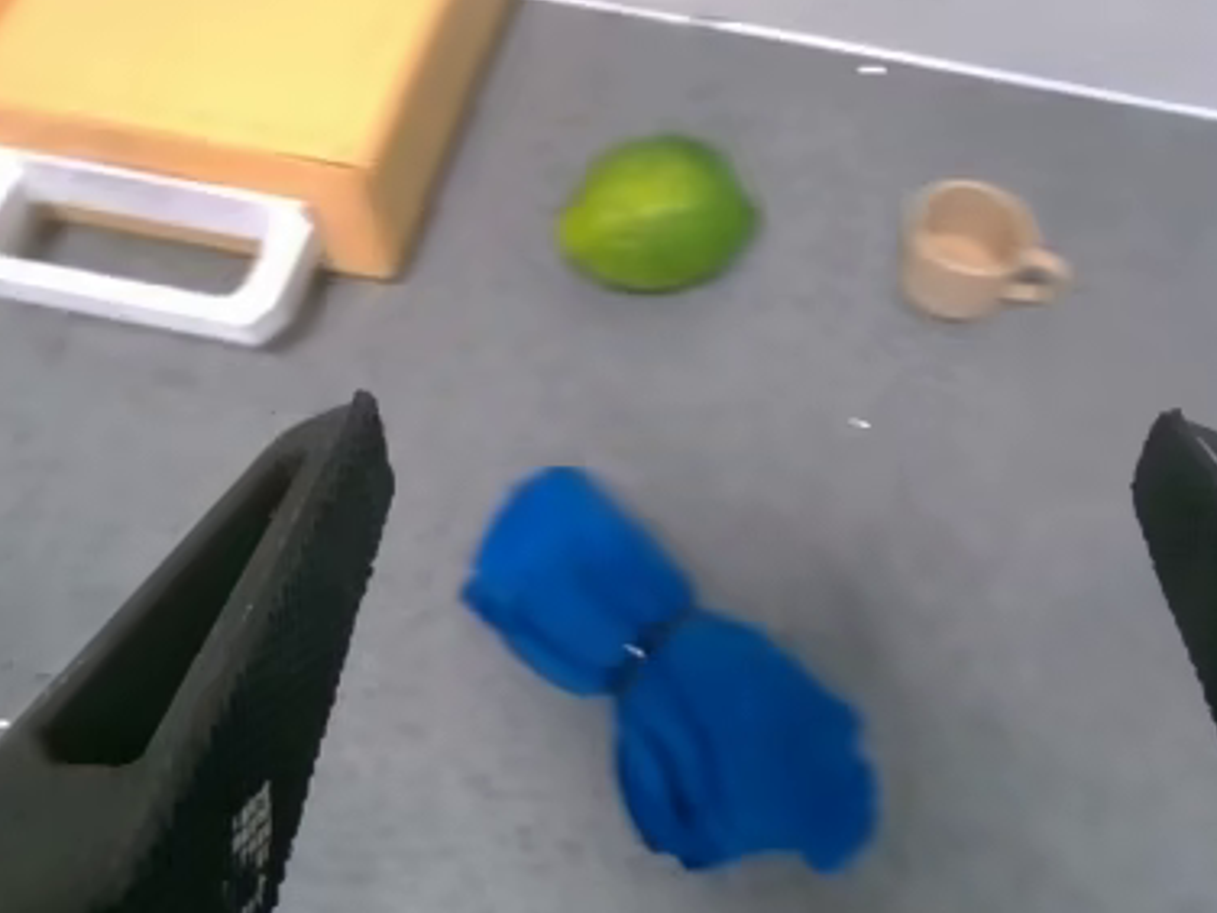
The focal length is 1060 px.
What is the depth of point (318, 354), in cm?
46.2
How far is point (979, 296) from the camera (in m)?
0.465
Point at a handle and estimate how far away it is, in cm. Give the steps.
Position in the image: (24, 182)
Edges: (114, 320), (142, 173)
Apparent size = √((142 - 114)² + (320 - 173)²) = 150 px
True size ≈ 6.4 cm
Distance = focal length × true size / apparent size = 1060 × 6.4 / 150 = 45.2 cm
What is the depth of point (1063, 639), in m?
0.416
